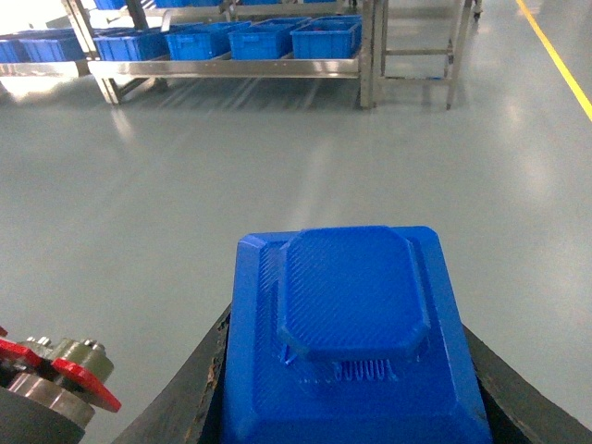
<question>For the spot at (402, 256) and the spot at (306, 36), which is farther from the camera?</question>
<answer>The spot at (306, 36).</answer>
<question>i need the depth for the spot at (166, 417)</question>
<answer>0.061 metres.</answer>
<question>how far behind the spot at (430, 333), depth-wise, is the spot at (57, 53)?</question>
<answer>2.541 metres.</answer>
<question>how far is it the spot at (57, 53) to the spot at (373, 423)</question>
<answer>3.349 metres.</answer>
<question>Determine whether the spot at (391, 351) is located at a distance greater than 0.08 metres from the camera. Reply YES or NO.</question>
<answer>NO.</answer>
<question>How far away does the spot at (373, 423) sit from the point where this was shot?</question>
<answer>0.062 metres.</answer>
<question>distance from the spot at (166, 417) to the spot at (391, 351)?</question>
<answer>0.039 metres.</answer>
